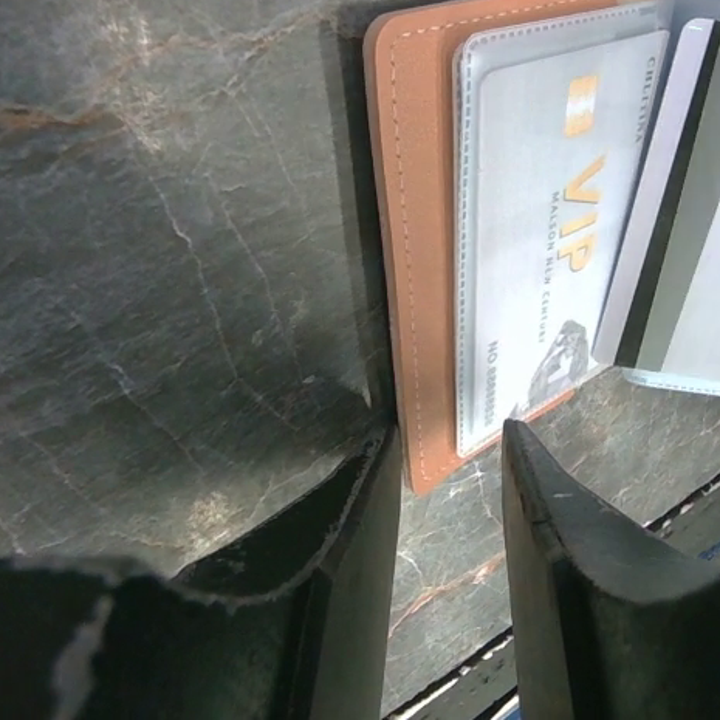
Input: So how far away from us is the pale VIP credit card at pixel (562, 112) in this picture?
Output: 5.1in
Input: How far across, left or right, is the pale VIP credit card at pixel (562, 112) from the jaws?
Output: right 0.9in
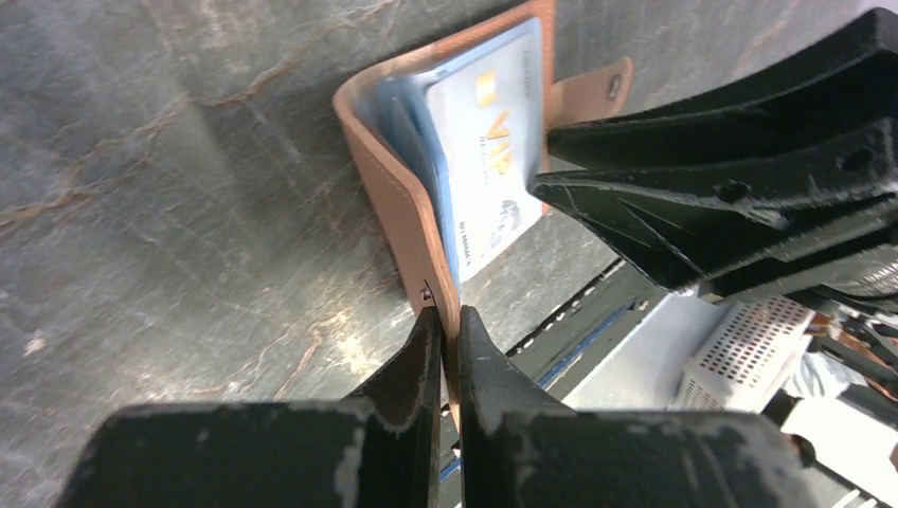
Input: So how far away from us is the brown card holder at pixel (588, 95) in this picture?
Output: 8.7in
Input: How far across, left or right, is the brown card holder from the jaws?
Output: right 2.6in
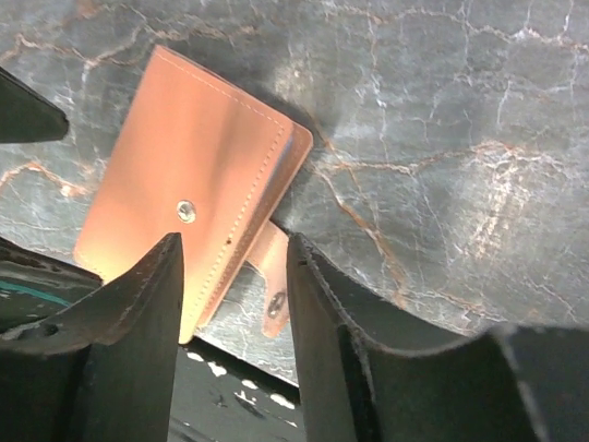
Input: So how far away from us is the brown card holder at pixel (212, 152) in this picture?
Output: 7.2in
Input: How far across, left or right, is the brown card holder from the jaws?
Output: left 0.4in
